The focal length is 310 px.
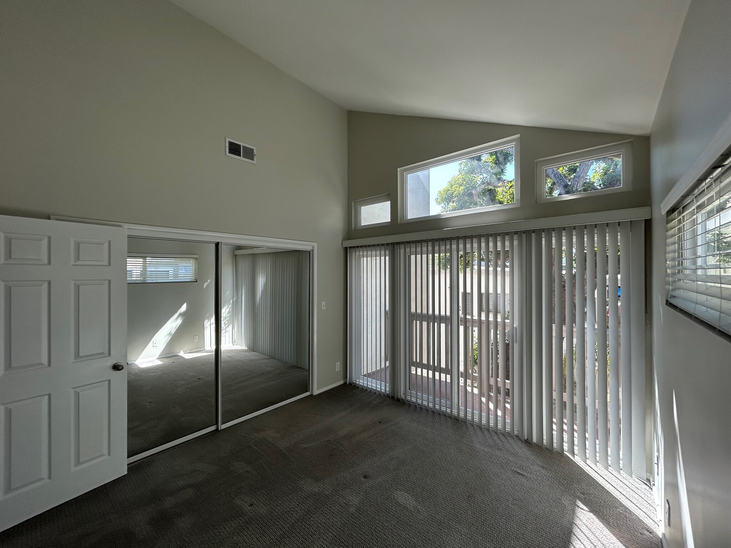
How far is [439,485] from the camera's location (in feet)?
7.79

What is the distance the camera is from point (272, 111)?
3732 millimetres

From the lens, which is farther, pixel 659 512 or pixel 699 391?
pixel 659 512

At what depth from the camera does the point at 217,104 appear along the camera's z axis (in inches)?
127

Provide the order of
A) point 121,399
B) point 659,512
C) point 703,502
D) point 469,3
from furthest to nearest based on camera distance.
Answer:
point 121,399 → point 659,512 → point 469,3 → point 703,502

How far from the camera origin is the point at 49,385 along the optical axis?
216 centimetres

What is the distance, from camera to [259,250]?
3582mm

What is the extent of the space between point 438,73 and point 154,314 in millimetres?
3253

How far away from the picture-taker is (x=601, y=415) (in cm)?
252

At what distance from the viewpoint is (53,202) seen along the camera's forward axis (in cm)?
228

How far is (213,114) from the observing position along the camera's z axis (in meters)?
3.19

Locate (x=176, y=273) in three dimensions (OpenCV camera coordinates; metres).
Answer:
(-1.82, -0.01, 2.97)

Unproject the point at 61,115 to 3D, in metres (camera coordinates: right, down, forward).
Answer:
(-2.27, -1.19, 2.31)

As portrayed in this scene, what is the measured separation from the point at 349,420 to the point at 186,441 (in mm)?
1614

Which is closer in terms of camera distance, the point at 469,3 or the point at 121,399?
the point at 469,3

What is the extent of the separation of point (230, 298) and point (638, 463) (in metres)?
3.89

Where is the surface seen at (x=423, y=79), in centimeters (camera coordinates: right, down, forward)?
(51, -173, 276)

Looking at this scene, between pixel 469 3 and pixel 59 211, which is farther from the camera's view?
pixel 59 211

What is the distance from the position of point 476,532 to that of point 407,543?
0.45 m

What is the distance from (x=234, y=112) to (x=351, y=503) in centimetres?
382

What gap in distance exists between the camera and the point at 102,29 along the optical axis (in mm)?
2498

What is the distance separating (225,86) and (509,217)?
3.29 meters

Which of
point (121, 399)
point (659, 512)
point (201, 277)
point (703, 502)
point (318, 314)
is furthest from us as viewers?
point (318, 314)
